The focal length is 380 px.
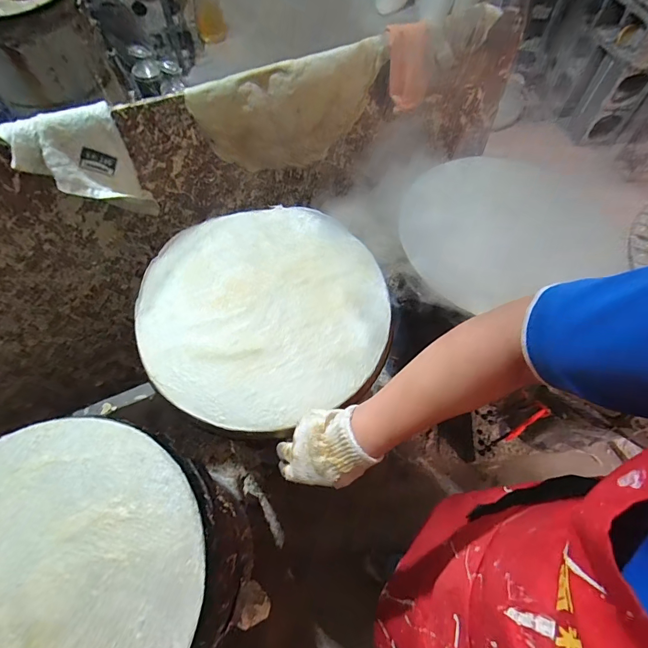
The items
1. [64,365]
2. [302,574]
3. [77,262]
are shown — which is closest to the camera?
[77,262]

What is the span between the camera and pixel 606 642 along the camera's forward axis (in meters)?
0.24

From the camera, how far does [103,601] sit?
16.99 inches

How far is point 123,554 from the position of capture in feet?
1.49

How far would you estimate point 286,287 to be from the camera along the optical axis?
0.61m

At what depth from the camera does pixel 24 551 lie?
1.503 ft

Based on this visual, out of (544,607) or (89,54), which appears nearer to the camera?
(544,607)

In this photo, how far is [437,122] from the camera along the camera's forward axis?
94.7 cm

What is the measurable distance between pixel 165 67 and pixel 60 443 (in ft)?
6.55

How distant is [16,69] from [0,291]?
0.82 m

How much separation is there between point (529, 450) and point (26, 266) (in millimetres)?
1544

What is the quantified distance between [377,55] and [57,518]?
89.9cm

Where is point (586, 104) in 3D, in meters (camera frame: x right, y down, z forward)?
(1.519, -1.267, 2.226)

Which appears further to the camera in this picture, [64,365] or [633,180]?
[633,180]

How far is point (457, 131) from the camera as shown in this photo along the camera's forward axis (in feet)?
3.29

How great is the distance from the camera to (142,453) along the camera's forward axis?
20.19 inches

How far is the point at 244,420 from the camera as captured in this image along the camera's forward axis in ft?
1.72

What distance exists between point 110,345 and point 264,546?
30.88 inches

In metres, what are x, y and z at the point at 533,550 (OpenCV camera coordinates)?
(0.207, 0.224, 0.381)

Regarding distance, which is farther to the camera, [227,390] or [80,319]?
[80,319]

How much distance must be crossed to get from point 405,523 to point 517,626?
3.138ft

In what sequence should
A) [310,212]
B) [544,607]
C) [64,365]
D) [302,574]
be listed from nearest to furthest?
[544,607]
[310,212]
[64,365]
[302,574]

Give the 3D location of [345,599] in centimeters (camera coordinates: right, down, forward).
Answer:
(6.6, 84.2, 117.4)
